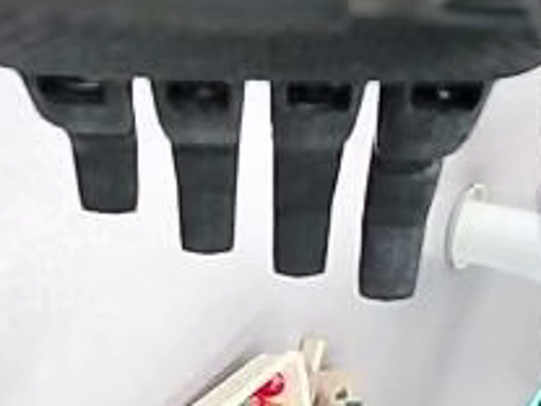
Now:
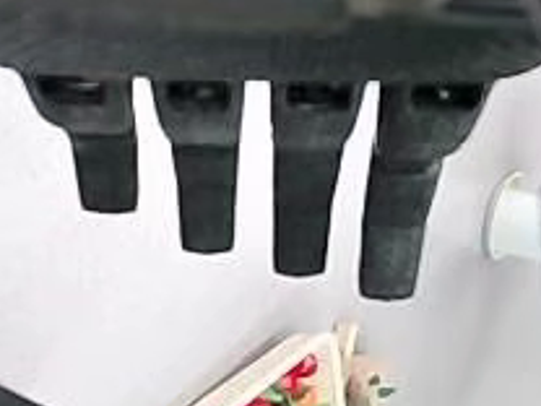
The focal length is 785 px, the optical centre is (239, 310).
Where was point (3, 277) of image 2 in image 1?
out of view
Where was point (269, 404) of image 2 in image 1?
out of view
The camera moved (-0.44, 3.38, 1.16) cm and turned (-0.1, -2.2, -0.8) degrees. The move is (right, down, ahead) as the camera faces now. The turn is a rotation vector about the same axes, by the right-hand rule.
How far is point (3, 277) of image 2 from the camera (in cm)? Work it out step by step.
Match in image 1: out of view, so can't triangulate
Depth ~ 85.1 cm
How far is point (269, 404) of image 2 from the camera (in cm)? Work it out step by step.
Match in image 1: out of view, so can't triangulate
Depth ~ 126.7 cm
